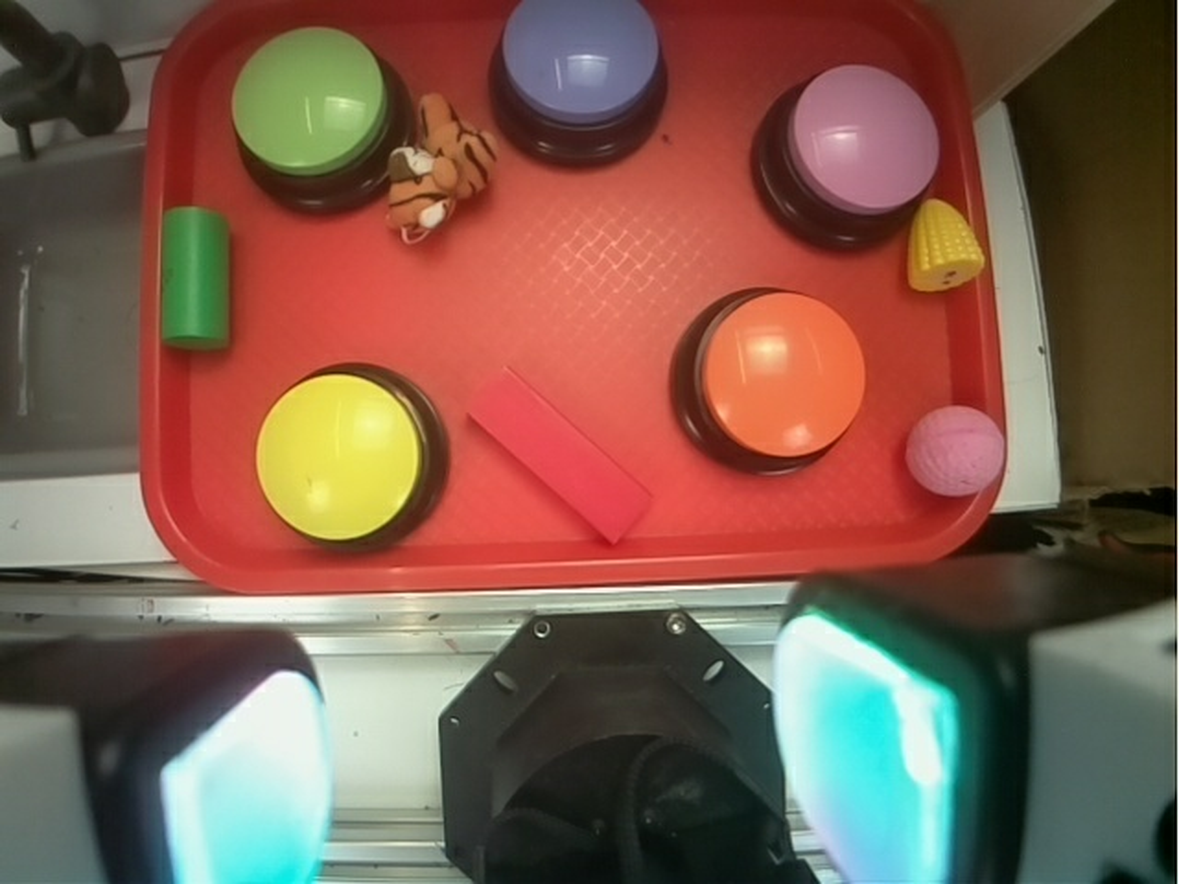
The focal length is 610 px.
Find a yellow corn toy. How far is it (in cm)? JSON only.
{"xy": [945, 245], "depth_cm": 27.5}
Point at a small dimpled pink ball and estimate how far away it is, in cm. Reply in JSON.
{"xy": [957, 450], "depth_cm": 26.0}
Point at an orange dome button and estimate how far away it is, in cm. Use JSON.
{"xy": [778, 380], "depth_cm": 26.1}
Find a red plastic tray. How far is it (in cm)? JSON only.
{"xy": [570, 275], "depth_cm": 29.7}
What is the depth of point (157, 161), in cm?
28.6
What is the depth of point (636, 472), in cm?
29.3
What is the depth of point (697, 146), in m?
0.301
